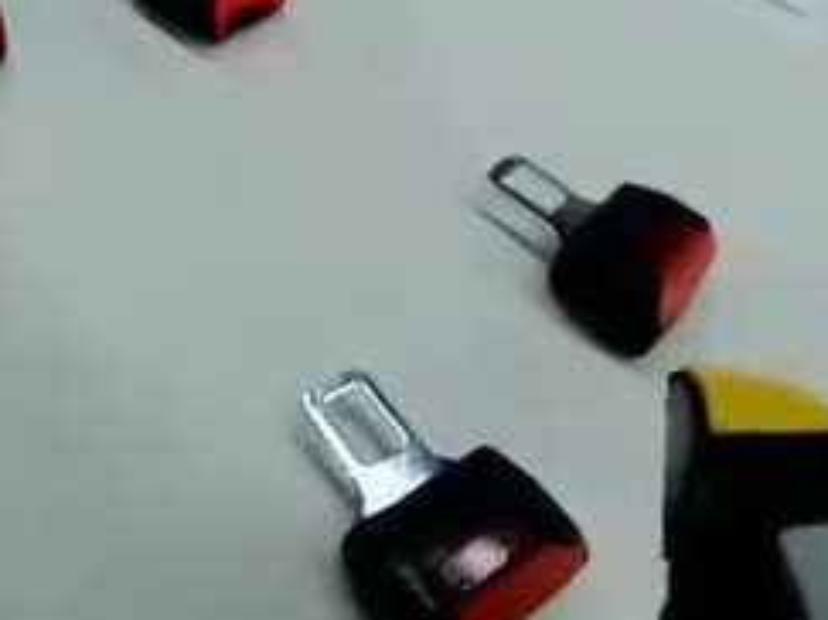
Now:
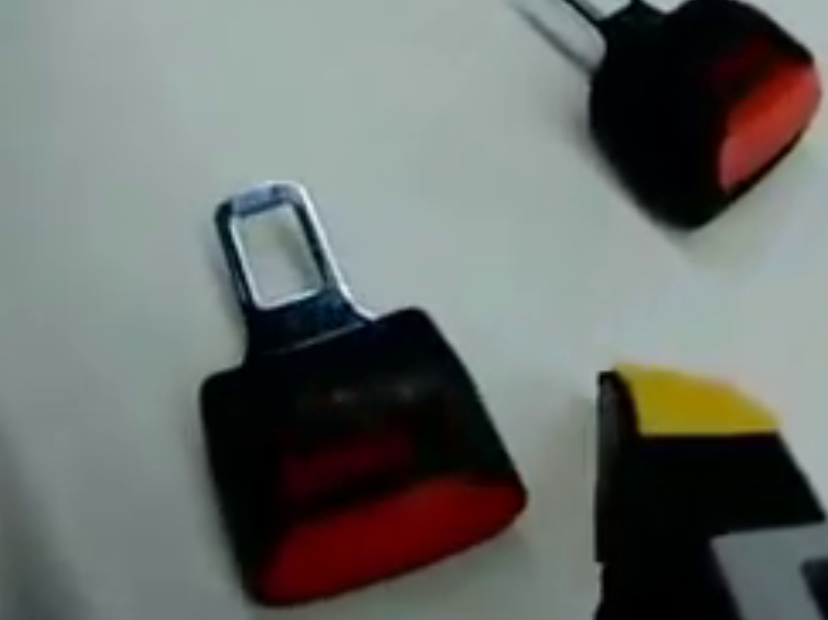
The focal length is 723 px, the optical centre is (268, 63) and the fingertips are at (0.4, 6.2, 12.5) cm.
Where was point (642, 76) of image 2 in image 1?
[587, 253]
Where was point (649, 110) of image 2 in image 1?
[597, 277]
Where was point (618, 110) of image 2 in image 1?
[572, 279]
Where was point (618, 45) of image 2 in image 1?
[567, 232]
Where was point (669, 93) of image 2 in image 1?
[615, 265]
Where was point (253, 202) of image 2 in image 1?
[328, 387]
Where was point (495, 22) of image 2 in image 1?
[460, 221]
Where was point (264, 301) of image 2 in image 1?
[361, 462]
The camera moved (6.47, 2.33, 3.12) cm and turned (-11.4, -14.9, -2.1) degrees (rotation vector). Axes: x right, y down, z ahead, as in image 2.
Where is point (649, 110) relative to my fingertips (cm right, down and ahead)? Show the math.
Match in image 1: (597, 277)
Lens distortion: too large to triangulate
Estimated depth ≈ 14.2 cm
Right of the camera ≈ 8.3 cm
Down from the camera ≈ 1.0 cm
From the fingertips = (right, down, depth) - fingertips = (8.3, 1.0, 14.2) - (0.4, 6.2, 12.5) = (7.9, -5.2, 1.7) cm
Would the fingertips close on that exact spot? no
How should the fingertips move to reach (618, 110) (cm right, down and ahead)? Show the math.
Match in image 1: (572, 279)
Lens distortion: too large to triangulate
Estimated depth ≈ 15.1 cm
Right of the camera ≈ 8.0 cm
Down from the camera ≈ 1.1 cm
From the fingertips = (right, down, depth) - fingertips = (8.0, 1.1, 15.1) - (0.4, 6.2, 12.5) = (7.6, -5.1, 2.6) cm
Would the fingertips close on that exact spot? no
